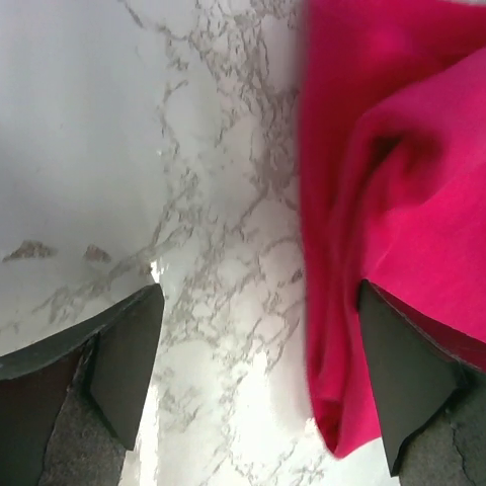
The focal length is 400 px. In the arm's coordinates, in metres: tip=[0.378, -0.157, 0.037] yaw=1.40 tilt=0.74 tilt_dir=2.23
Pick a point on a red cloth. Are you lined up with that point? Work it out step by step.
Red cloth: pixel (440, 106)
Spot straight below the gripper: (229, 271)
Gap right in the picture: about 0.068 m
Gap up in the picture: about 0.065 m
Picture right, in the arm's axes = (cos(yaw), sin(yaw)) = (cos(1.40), sin(1.40)) = (0.170, 0.985)
Picture up, in the arm's axes = (-sin(yaw), cos(yaw)) = (-0.985, 0.170)
Move = gap right * picture right + gap up * picture up = 0.068 * (0.170, 0.985) + 0.065 * (-0.985, 0.170) = (-0.052, 0.078) m
Goal = tip + move = (0.378, -0.157) + (-0.052, 0.078) = (0.326, -0.079) m
Length of the move = sqrt((-0.052)^2 + 0.078^2) = 0.094 m
Lined up (within 0.02 m)? 0.094 >= 0.02, so no
